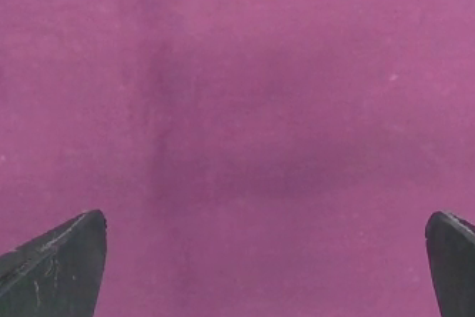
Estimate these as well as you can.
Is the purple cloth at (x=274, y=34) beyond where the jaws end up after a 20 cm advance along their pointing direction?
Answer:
nope
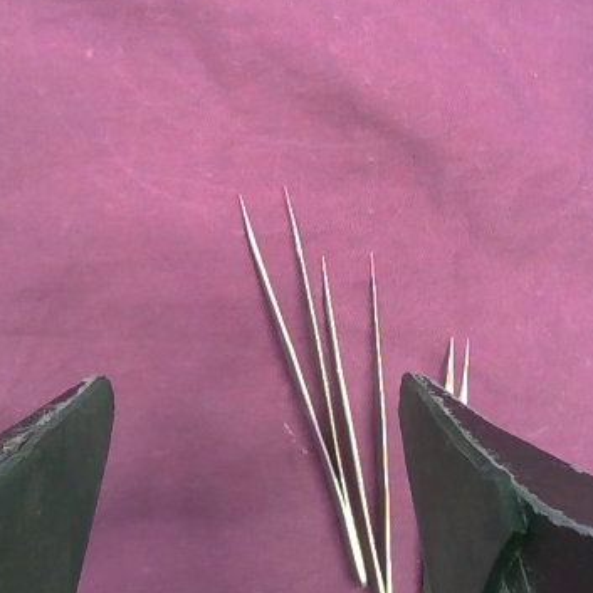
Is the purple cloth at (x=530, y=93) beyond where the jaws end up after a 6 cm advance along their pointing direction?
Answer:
yep
